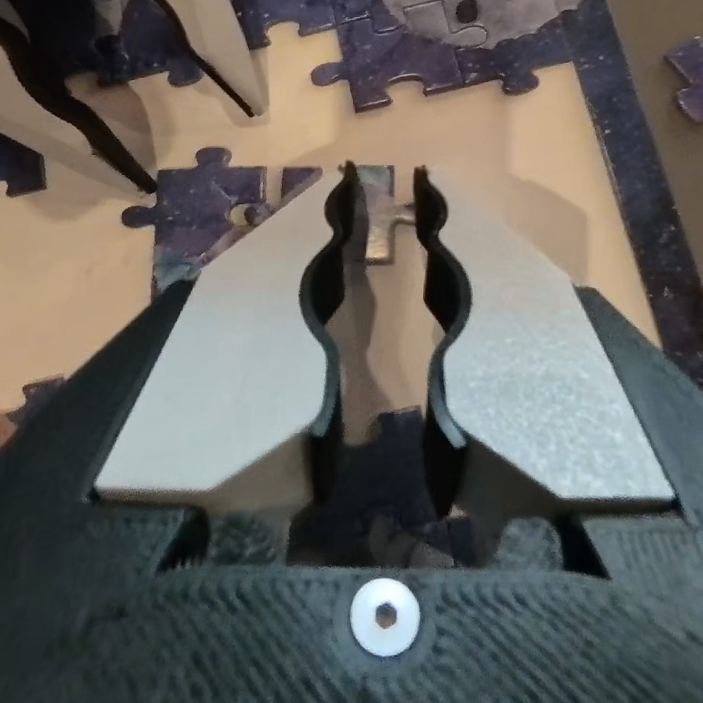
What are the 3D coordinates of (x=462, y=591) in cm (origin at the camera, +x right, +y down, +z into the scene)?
(1.0, 2.0, 5.7)

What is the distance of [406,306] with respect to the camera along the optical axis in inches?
5.95

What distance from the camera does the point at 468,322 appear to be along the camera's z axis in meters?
0.09

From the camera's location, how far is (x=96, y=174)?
14.8 centimetres

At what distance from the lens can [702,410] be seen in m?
0.07

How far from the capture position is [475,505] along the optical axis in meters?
0.08

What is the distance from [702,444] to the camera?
0.07m

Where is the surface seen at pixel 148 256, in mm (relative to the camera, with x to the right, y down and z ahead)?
(-56, -28, 162)

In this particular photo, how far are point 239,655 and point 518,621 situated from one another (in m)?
0.02

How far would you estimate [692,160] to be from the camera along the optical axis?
13.8 centimetres

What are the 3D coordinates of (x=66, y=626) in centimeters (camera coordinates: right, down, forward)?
(-2.4, 2.2, 5.7)

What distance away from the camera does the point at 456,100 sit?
0.481 feet

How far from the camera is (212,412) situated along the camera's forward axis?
7.7cm
